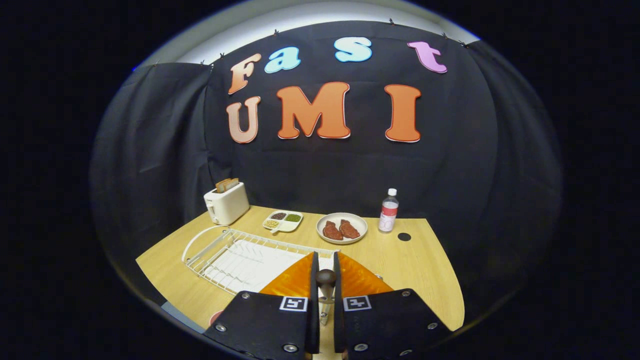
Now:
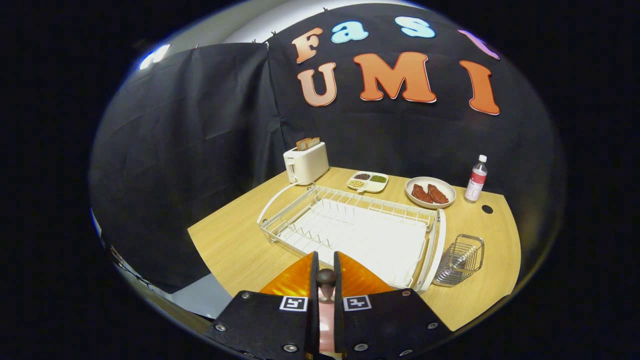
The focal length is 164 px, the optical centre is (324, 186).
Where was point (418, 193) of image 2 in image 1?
[328, 231]
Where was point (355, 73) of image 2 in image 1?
[276, 109]
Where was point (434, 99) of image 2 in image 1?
[347, 134]
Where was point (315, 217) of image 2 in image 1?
[230, 257]
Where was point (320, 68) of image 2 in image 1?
[246, 102]
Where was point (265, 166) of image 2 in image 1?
[193, 202]
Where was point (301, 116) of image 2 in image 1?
[228, 151]
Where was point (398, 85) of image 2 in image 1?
[314, 122]
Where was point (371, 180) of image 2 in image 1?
[286, 219]
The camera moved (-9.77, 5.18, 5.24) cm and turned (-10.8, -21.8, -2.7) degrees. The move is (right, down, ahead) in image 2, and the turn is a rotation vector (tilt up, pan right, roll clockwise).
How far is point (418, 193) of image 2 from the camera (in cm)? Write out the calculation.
Match in image 1: (328, 231)
Lens distortion: too large to triangulate
Depth ≈ 50.2 cm
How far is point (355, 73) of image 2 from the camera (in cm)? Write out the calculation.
Match in image 1: (276, 109)
Lens distortion: too large to triangulate
Depth ≈ 57.8 cm
